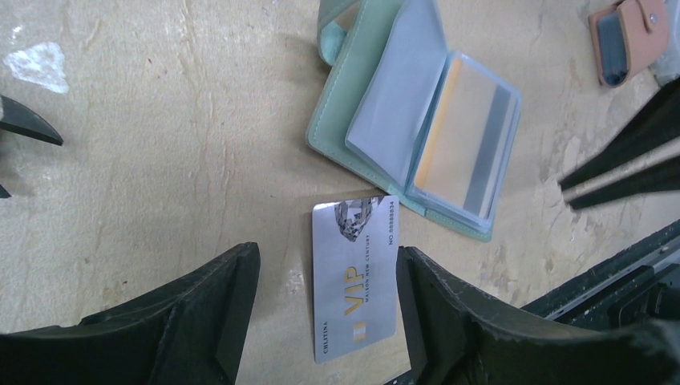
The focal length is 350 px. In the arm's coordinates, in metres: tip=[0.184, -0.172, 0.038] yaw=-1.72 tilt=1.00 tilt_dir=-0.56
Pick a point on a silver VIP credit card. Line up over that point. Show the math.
Silver VIP credit card: at (355, 224)
Going straight down, the gripper lands at: (297, 244)
Error right in the picture ≈ 0.030 m
Error up in the picture ≈ 0.010 m
Picture right, in the arm's axes = (cos(yaw), sin(yaw)) = (cos(-1.72), sin(-1.72)) = (-0.149, -0.989)
Picture up, in the arm's axes = (-sin(yaw), cos(yaw)) = (0.989, -0.149)
Move = error right × picture right + error up × picture up = 0.030 × (-0.149, -0.989) + 0.010 × (0.989, -0.149) = (0.005, -0.031) m
New position = tip + move = (0.184, -0.172) + (0.005, -0.031) = (0.189, -0.203) m
Length of the move = √(0.005² + (-0.031)²) = 0.031 m
Lined up before moving (within 0.02 m)? 0.031 ≥ 0.02, so no
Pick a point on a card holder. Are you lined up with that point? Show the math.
Card holder: at (629, 26)
Going straight down, the gripper lands at: (297, 244)
Error right in the picture ≈ 0.314 m
Error up in the picture ≈ 0.188 m
Picture right, in the arm's axes = (cos(yaw), sin(yaw)) = (cos(-1.72), sin(-1.72)) = (-0.149, -0.989)
Picture up, in the arm's axes = (-sin(yaw), cos(yaw)) = (0.989, -0.149)
Move = error right × picture right + error up × picture up = 0.314 × (-0.149, -0.989) + 0.188 × (0.989, -0.149) = (0.139, -0.339) m
New position = tip + move = (0.184, -0.172) + (0.139, -0.339) = (0.323, -0.511) m
Length of the move = √(0.139² + (-0.339)²) = 0.366 m
Lined up (within 0.02 m)? 0.366 ≥ 0.02, so no
